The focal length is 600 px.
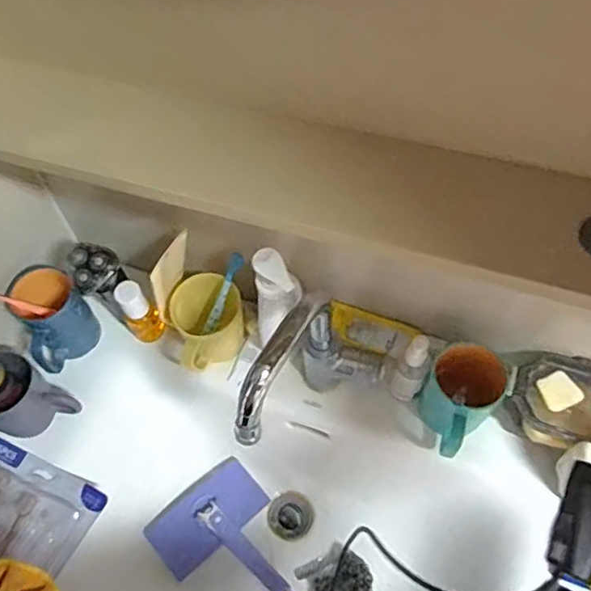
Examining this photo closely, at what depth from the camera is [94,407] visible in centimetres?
78.1

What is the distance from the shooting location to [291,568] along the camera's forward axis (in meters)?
0.80

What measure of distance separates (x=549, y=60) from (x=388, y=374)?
37.2 cm

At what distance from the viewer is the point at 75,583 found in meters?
0.72

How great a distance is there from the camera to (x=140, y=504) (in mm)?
786

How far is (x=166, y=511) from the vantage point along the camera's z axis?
2.645 feet

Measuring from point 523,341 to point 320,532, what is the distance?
0.37 m

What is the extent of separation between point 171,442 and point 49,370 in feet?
0.61

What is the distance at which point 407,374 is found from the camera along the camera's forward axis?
0.69 metres

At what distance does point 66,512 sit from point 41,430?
0.355ft

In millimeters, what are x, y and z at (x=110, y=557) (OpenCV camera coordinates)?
(-237, 334, 754)

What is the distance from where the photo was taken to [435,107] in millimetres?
576

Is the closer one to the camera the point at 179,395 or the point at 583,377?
the point at 583,377

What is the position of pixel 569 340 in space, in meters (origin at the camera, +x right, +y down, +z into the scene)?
(0.312, 0.052, 0.694)

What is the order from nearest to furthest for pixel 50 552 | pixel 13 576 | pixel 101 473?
pixel 13 576 < pixel 50 552 < pixel 101 473

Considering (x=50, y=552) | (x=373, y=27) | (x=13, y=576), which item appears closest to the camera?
(x=13, y=576)

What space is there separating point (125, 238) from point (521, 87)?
0.59 m

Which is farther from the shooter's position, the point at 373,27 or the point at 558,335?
the point at 558,335

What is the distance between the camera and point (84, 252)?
2.293 ft

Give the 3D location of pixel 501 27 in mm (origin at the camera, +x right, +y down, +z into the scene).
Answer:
(178, -232, 526)

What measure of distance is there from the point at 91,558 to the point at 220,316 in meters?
0.34

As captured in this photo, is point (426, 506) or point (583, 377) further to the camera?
point (426, 506)

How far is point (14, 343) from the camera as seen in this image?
0.76 meters
